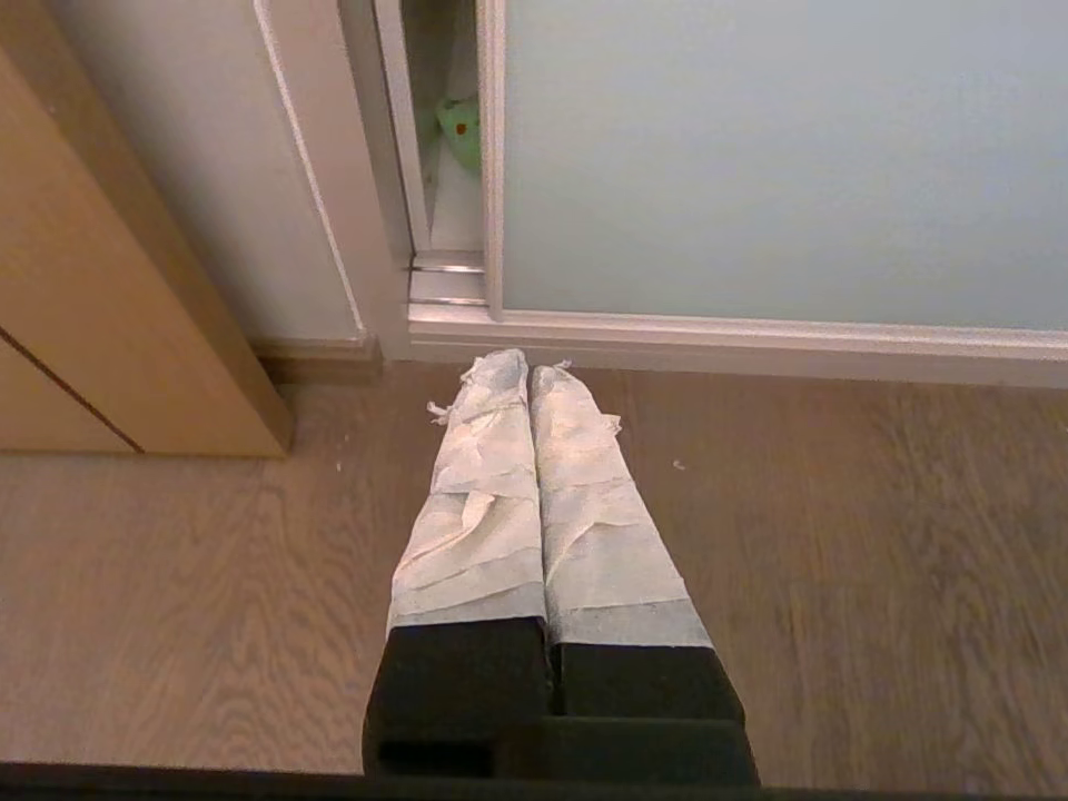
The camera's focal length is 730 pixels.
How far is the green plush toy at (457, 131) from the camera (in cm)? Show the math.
Physical size ≈ 6.4 cm
Edges: (457, 101), (459, 163)
Apparent size = √((459 − 457)² + (163 − 101)²) = 62 px
Distance = focal length × physical size ÷ apparent size = 730 × 6.4 ÷ 62 = 75.4 cm
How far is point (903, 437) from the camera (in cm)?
75.9
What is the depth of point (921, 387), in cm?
78.2
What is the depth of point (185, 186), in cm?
56.0
